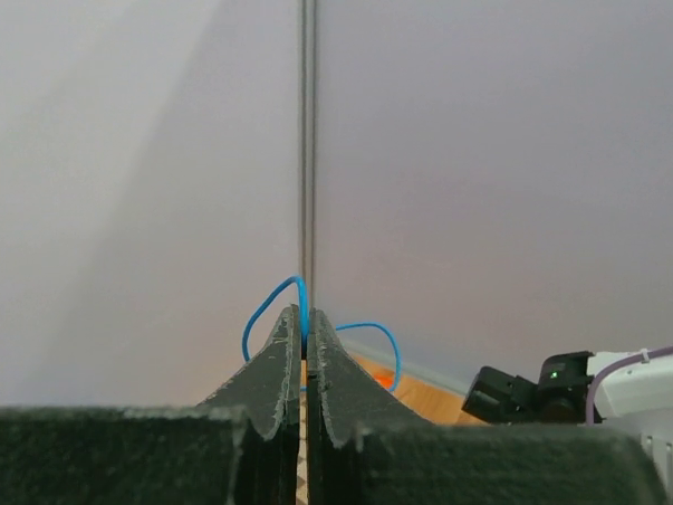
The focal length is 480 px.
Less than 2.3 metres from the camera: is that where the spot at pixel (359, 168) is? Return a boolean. True
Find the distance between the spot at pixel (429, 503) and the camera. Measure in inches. That's 1.2 inches.
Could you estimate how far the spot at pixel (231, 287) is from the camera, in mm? Its depth is about 929 millimetres.
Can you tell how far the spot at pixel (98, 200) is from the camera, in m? Depth: 0.621 metres.
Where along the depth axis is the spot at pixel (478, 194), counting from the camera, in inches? Approximately 35.2 inches.
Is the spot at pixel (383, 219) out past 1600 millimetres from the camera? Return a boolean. False
